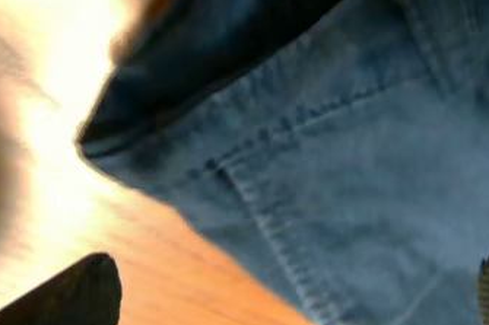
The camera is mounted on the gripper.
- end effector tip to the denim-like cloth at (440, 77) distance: 2.9 inches
